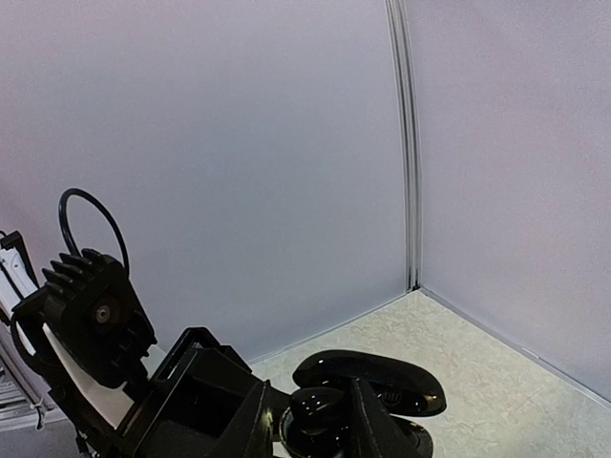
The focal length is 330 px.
Question: Can you see whether the surface at (454,200) or the surface at (31,246) is farther from the camera? Return JSON.
Answer: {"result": "surface at (454,200)"}

Question: Need depth of the surface at (225,63) from the camera. Report lengths in centimetres. Return JSON.
Answer: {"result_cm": 51.9}

Question: Is the surface at (255,92) less than 82 centimetres out from the lens? Return JSON.
Answer: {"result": true}

Question: Please give distance of the surface at (255,92) from the surface at (454,200). Report lengths in centimetres. Return JSON.
Answer: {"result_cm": 47.6}

Question: closer to camera: the surface at (402,227) or the surface at (492,66)? Return JSON.
Answer: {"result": "surface at (492,66)"}

Question: Let me know the depth of the surface at (156,253). Report lengths in centimetres. Return JSON.
Answer: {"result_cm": 56.1}

Question: Give an estimate of the distance between the surface at (156,253) and the surface at (492,66). Report lengths in centimetres. Return JSON.
Answer: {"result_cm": 70.8}

Question: What's the length of the vector from the surface at (402,227) to the surface at (225,63) in centimetres? Return JSON.
Answer: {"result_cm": 56.4}

